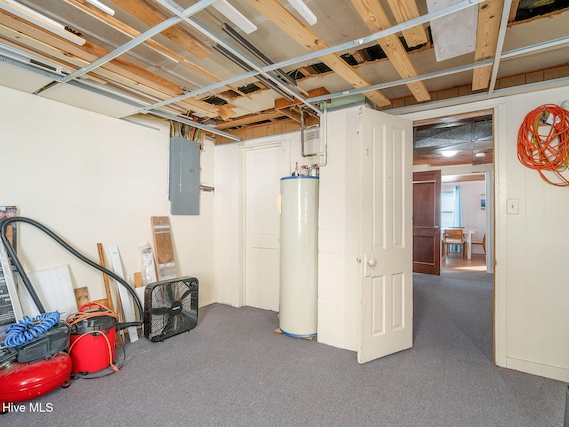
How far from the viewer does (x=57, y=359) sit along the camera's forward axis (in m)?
2.04

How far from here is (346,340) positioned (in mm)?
2785

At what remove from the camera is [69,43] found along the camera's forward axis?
1813 mm

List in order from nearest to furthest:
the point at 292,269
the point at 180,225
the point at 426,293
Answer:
the point at 292,269 < the point at 180,225 < the point at 426,293

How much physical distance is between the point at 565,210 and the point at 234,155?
3.51 m

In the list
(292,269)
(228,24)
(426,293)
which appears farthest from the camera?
(426,293)

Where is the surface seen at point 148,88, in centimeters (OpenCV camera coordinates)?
(-114, -105, 241)

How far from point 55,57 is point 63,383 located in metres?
2.31

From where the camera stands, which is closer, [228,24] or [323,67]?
[228,24]

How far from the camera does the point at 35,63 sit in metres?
2.02

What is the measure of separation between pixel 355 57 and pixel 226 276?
3122 mm

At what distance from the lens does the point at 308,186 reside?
3.05 metres

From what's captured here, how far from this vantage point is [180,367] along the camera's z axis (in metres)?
2.39

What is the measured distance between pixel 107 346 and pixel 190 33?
245 cm

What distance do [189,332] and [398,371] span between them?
2.08 metres

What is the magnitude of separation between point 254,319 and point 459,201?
9.77 metres

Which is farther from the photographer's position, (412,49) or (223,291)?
(223,291)

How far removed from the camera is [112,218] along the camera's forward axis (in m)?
2.99

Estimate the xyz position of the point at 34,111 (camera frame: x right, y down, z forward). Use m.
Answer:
(-2.13, -0.87, 2.44)

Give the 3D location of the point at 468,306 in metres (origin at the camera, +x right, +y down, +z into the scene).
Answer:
(2.62, 1.32, 4.14)

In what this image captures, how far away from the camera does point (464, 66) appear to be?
2017 millimetres

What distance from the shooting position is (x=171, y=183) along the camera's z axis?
355 cm

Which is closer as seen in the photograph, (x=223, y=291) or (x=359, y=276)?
(x=359, y=276)
